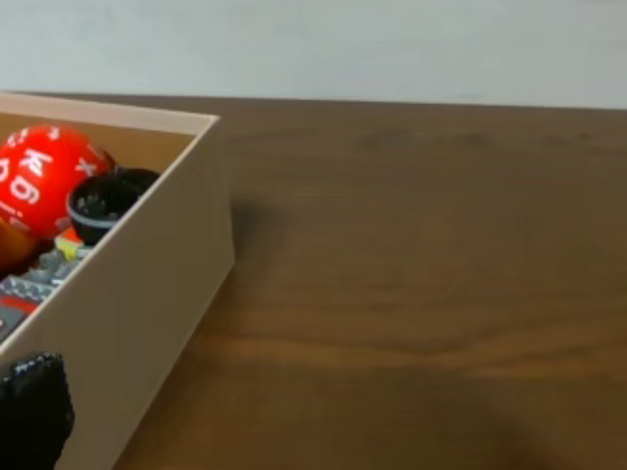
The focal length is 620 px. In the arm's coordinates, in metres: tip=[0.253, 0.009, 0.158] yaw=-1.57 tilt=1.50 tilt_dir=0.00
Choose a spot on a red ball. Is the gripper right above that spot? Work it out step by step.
Red ball: pixel (46, 158)
Going straight down, the gripper lands: below the image
Error right in the image ≈ -0.161 m
Error up in the image ≈ 0.218 m
Image right, in the arm's axes = (cos(yaw), sin(yaw)) = (cos(-1.57), sin(-1.57)) = (0.001, -1.000)
Image up, in the arm's axes = (-sin(yaw), cos(yaw)) = (1.000, 0.001)
Move = error right · image right + error up · image up = -0.161 · (0.001, -1.000) + 0.218 · (1.000, 0.001) = (0.218, 0.161) m
Goal = tip + move = (0.253, 0.009) + (0.218, 0.161) = (0.471, 0.170) m
Distance to move = √(0.218² + 0.161²) = 0.271 m
Lined up (within 0.02 m)? 0.271 ≥ 0.02, so no
